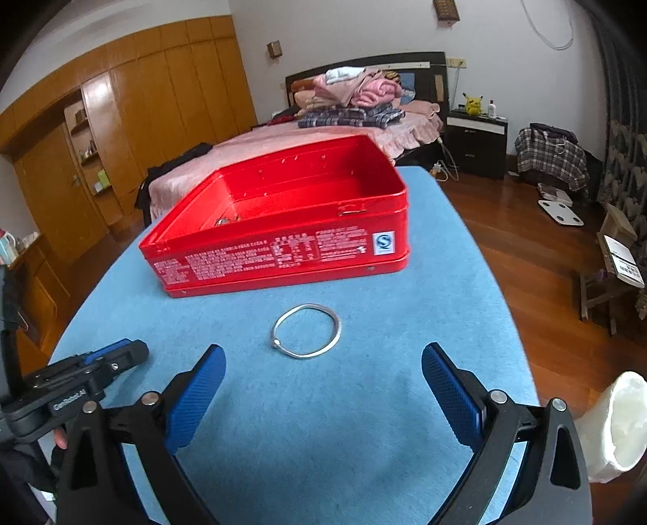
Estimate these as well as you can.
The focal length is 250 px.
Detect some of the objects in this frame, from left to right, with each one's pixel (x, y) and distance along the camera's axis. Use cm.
- silver ring bracelet: [275, 342], 16.5 cm
- red metal box: [335, 208], 16.2 cm
- pink folded blanket: [343, 91], 104.6 cm
- pink folded blanket: [375, 92], 101.2 cm
- plaid cloth: [381, 116], 109.2 cm
- bed: [415, 131], 136.9 cm
- yellow pikachu toy: [472, 105], 124.5 cm
- black nightstand: [477, 144], 138.0 cm

